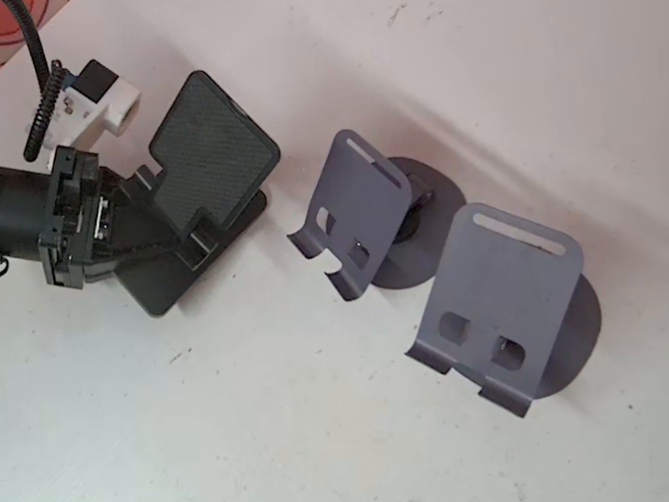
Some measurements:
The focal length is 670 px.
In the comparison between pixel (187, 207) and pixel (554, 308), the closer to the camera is pixel (554, 308).
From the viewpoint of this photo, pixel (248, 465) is 42.3 centimetres away.
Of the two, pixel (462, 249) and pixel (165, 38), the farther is pixel (165, 38).
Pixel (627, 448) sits 39.0 centimetres from the camera.
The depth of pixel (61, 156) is 39.8 centimetres.
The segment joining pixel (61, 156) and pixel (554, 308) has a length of 28.6 centimetres.
